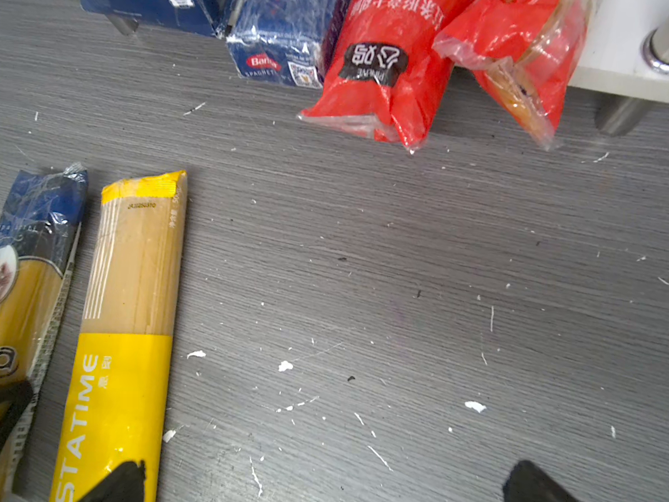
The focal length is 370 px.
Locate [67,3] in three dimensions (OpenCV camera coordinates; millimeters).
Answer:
(-303, -262, 428)

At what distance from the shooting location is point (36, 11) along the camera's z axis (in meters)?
0.435

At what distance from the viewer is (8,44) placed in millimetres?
431

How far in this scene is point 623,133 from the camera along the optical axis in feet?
0.901

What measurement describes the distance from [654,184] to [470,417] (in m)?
0.198

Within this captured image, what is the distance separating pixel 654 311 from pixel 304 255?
0.790 feet

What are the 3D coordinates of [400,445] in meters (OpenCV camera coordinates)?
(0.045, 0.125, 0.252)

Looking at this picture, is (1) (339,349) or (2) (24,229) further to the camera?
(2) (24,229)

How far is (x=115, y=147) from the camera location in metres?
0.364

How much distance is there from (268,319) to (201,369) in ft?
0.213

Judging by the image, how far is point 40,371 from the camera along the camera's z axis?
30.7 centimetres

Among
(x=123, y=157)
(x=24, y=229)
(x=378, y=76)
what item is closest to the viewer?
(x=378, y=76)

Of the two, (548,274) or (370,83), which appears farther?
(548,274)

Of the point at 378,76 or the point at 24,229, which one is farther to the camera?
the point at 24,229

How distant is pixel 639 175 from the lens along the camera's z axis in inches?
10.53

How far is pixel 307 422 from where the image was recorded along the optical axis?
267 millimetres

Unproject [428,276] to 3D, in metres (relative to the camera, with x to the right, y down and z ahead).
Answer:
(0.069, 0.018, 0.277)

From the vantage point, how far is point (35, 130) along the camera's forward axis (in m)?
0.391

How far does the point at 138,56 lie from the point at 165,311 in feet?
0.846

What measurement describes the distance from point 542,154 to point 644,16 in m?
0.088

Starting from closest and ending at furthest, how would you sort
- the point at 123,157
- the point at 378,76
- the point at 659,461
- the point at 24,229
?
1. the point at 378,76
2. the point at 659,461
3. the point at 24,229
4. the point at 123,157

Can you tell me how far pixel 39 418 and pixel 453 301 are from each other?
35.2cm

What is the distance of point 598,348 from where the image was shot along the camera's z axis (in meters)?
0.245
